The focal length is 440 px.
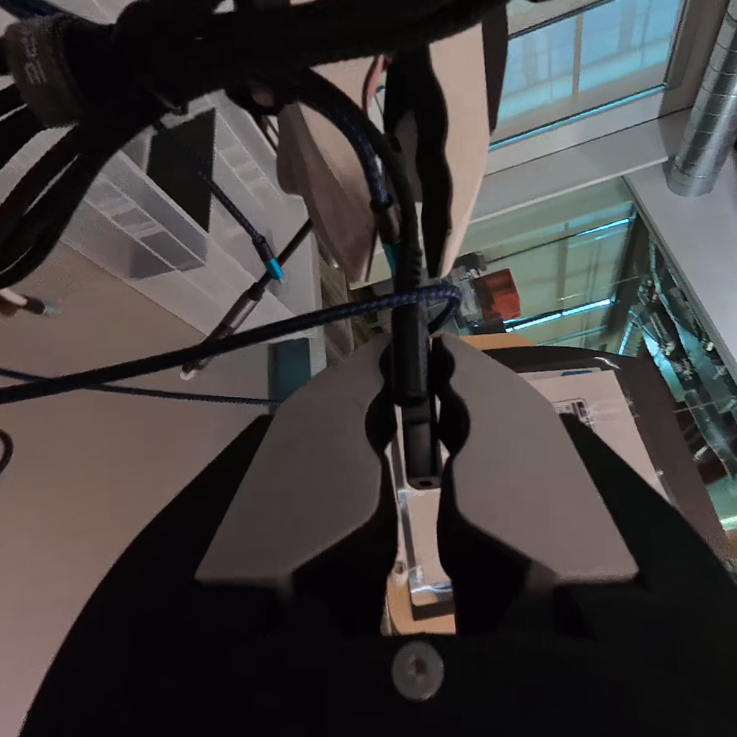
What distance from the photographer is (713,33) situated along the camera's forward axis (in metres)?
2.586

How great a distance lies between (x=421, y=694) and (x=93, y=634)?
0.143ft

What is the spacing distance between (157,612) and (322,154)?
11.9cm

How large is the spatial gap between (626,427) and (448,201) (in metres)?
0.455

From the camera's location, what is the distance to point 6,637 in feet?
0.832

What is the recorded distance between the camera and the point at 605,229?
13.970 ft

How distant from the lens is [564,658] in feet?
0.159

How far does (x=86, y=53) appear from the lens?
9.9 cm

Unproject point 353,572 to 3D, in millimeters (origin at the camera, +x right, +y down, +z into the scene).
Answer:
(-2, 32, 71)

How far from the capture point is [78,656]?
61mm

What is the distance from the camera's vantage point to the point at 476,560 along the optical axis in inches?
2.69

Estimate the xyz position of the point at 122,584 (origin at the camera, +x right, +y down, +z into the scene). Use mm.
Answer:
(-34, 31, 69)

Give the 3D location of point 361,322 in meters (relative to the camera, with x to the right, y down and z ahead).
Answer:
(-0.020, -0.418, 3.960)

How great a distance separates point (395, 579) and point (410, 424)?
0.367m

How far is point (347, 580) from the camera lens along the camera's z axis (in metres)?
0.071

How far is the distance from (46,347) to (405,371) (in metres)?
0.305

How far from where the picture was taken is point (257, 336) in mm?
118

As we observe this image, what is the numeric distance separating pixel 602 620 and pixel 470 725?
0.023 metres
